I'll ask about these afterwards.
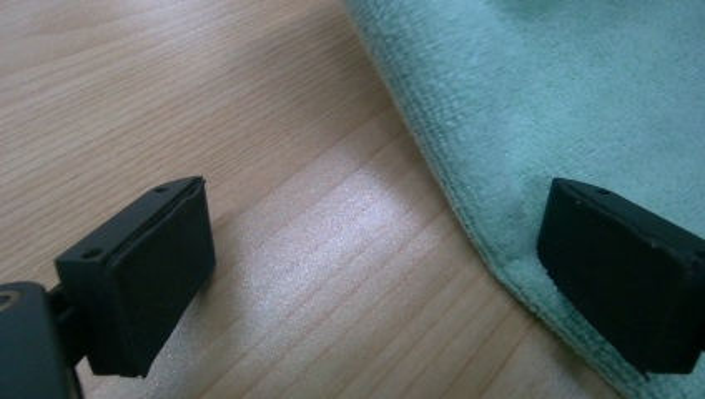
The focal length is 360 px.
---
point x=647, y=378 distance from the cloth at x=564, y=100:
7.4 cm
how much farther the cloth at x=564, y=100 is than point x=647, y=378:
3.1 cm
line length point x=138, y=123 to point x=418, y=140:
8.8 cm
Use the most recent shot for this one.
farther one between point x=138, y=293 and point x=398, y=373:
Point x=398, y=373
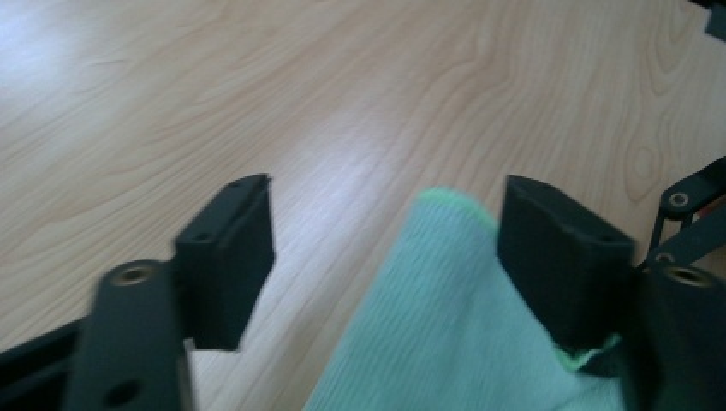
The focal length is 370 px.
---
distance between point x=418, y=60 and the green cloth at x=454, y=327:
16.7 cm
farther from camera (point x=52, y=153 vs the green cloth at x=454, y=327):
Point x=52, y=153
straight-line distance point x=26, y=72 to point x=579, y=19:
36.0 cm
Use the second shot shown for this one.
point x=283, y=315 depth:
15.6 cm
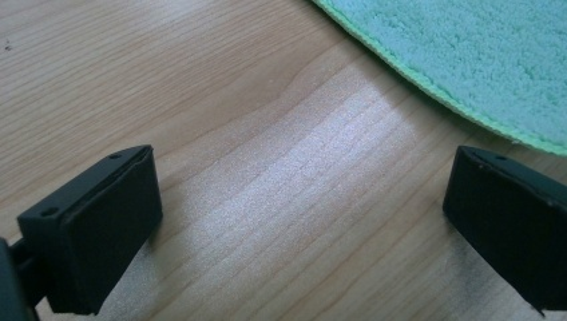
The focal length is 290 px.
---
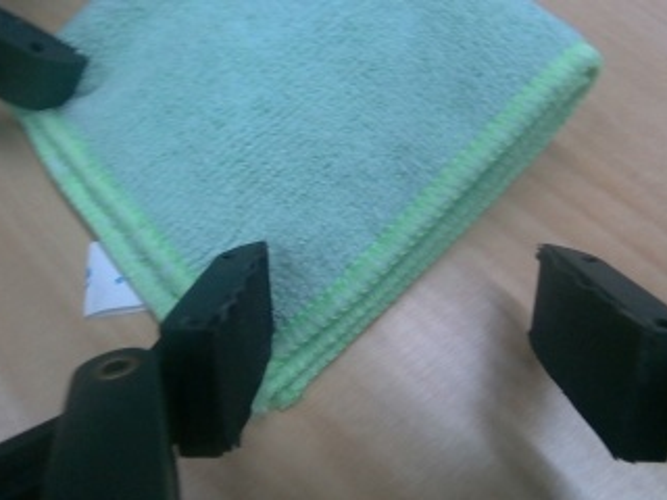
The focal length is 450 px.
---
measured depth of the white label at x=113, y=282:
12.0 cm
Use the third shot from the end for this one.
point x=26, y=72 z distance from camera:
19.5 cm
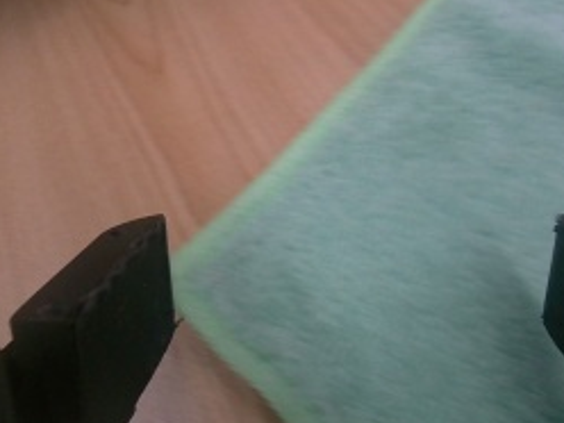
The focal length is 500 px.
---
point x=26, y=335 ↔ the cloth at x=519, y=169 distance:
11.8 cm
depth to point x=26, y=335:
6.1 cm
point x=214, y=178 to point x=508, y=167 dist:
8.2 cm
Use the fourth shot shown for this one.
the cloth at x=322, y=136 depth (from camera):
10.4 cm
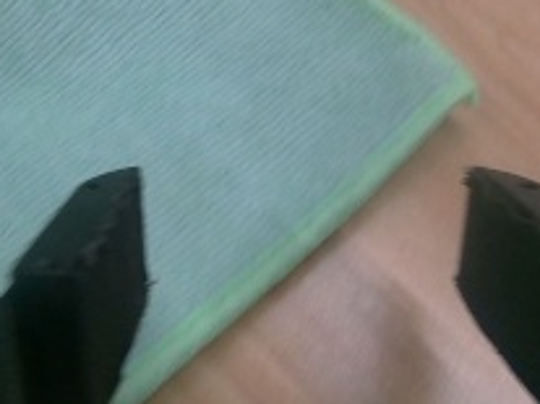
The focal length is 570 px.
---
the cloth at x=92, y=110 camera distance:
14.9 cm
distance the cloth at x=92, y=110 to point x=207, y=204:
4.1 cm
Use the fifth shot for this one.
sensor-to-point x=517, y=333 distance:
11.0 cm
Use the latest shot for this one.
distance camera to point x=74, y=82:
15.0 cm
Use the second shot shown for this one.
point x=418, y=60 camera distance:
23.6 cm
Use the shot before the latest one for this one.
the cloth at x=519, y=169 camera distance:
12.8 cm
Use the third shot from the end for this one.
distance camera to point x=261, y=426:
10.3 cm
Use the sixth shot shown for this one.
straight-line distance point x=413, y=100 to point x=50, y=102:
9.7 cm
